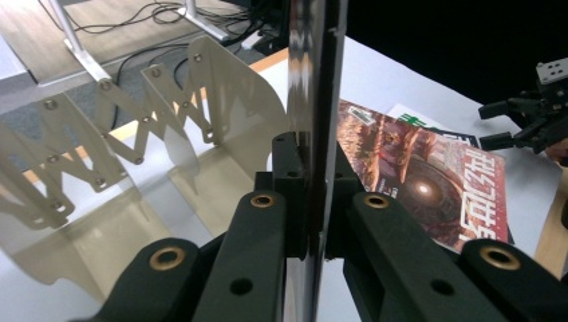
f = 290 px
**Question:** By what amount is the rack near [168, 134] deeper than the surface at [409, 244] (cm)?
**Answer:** 28.1

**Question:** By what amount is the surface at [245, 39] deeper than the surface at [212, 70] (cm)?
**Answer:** 157.6

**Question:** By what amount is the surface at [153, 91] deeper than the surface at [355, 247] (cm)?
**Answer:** 21.0

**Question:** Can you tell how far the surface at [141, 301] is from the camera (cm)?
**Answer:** 4.9

